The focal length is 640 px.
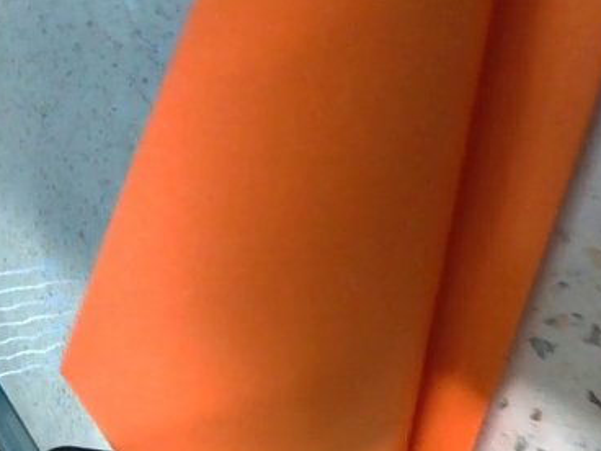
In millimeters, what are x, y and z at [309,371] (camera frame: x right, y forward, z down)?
(1, 105, 24)

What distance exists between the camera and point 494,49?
9.2 centimetres

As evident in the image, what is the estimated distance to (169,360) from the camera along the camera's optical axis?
0.11 meters

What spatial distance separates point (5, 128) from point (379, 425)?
0.34 metres

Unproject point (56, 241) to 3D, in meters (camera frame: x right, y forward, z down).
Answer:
(-0.119, 0.333, 0.009)

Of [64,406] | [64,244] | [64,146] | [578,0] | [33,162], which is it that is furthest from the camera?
[64,406]

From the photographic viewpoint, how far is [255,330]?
0.10 m

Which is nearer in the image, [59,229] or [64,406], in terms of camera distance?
[59,229]

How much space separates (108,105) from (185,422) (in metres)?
0.16

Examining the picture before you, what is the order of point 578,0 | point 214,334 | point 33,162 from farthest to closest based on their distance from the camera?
point 33,162 → point 214,334 → point 578,0

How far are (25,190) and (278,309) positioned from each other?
0.993 feet

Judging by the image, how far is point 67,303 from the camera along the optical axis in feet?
1.09

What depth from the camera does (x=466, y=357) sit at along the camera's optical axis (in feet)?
0.34

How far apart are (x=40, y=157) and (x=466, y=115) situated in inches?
11.16

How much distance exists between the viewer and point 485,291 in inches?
3.90

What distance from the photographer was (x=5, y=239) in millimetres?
438

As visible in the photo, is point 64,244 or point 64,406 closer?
point 64,244

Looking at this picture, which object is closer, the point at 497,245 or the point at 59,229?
the point at 497,245

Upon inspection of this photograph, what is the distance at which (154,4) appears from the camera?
19.7 cm

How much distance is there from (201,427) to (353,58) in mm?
65

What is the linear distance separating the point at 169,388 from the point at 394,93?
0.198 feet

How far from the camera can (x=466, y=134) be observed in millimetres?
95

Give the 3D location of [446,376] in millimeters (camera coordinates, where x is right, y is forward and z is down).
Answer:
(25, 108, 26)
